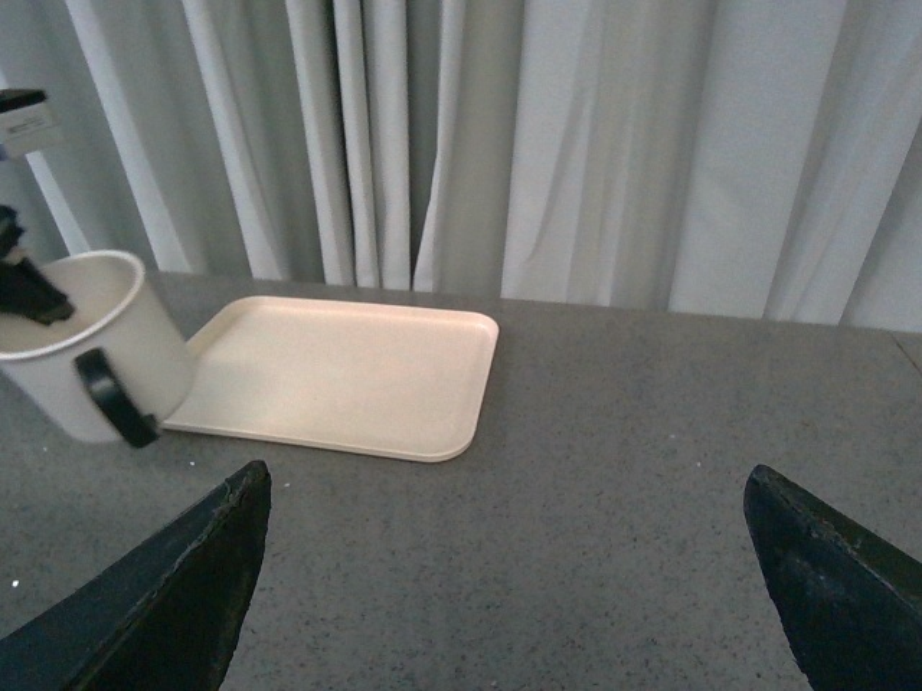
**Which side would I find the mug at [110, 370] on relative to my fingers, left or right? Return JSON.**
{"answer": "left"}

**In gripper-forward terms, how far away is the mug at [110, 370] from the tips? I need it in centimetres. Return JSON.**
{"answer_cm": 21.9}

